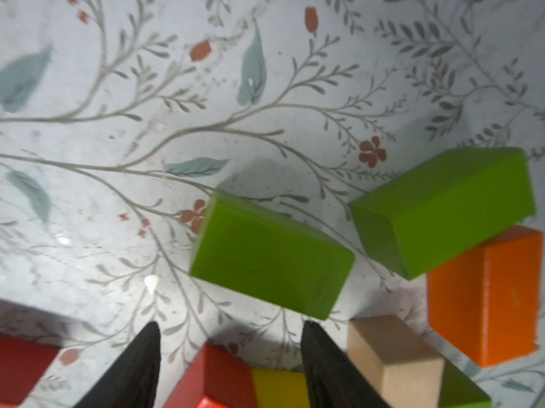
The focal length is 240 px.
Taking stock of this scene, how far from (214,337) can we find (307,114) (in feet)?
0.381

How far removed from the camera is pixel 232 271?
0.308 feet

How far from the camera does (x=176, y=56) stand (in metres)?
0.097

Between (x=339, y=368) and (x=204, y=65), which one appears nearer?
(x=339, y=368)

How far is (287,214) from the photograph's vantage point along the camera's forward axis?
0.124 meters

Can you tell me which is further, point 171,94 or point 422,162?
point 422,162

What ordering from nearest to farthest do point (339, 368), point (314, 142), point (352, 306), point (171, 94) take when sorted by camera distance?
point (339, 368), point (171, 94), point (314, 142), point (352, 306)

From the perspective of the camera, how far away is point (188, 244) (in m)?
0.113

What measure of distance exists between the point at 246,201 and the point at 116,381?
7.5 centimetres

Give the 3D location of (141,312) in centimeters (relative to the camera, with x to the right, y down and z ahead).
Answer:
(-6.6, 5.1, 11.3)

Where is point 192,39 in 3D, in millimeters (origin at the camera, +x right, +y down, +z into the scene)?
(-34, -65, 97)

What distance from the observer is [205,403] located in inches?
3.88

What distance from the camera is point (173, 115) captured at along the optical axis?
10.1cm

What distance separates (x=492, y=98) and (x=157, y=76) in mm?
165

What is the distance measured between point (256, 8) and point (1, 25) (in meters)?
0.102

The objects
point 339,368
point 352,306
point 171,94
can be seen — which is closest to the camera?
point 339,368

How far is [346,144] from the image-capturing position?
125 millimetres

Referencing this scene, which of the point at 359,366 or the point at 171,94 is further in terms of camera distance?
the point at 359,366

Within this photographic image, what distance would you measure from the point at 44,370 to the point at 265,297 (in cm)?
10.5

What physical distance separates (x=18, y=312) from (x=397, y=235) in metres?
0.175

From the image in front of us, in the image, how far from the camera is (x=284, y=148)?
0.117 metres

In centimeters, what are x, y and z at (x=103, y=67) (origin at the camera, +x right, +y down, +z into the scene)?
(-7.0, -5.3, 9.0)

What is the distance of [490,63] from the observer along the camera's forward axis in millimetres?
137
